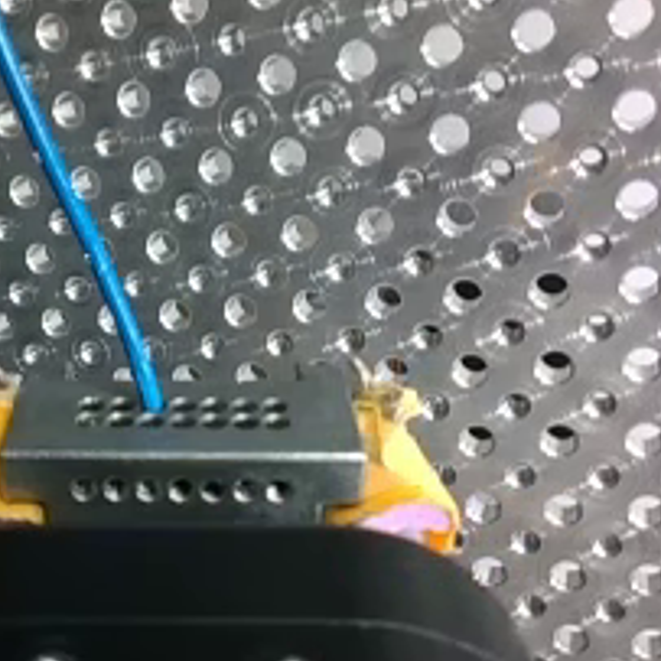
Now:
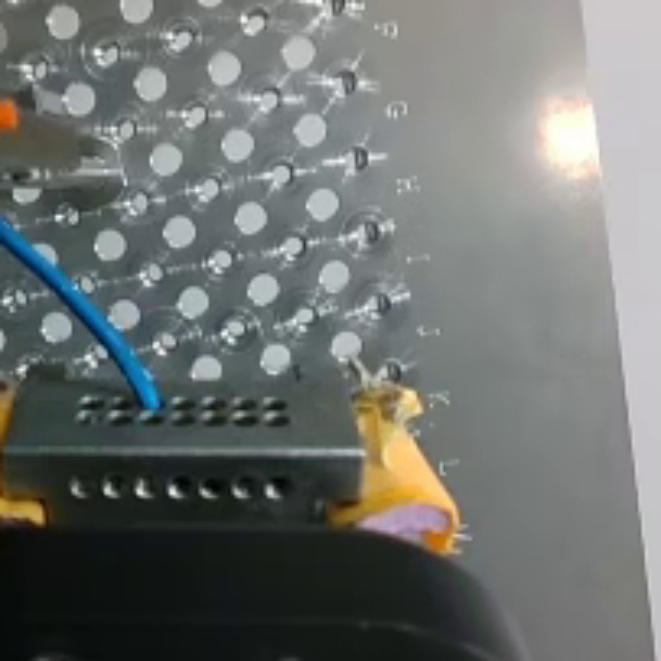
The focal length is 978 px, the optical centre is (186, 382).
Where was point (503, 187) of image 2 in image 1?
out of view
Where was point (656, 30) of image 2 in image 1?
out of view
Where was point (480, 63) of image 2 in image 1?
out of view
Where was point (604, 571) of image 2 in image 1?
out of view
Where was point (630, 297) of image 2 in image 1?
out of view
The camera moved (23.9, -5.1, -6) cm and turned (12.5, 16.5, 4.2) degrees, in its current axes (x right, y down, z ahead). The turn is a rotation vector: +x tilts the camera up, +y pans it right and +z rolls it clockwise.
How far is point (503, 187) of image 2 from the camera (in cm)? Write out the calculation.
Match in image 1: out of view, so can't triangulate
Depth ≈ 29.0 cm
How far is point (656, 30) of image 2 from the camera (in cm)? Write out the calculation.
Match in image 1: out of view, so can't triangulate
Depth ≈ 29.1 cm
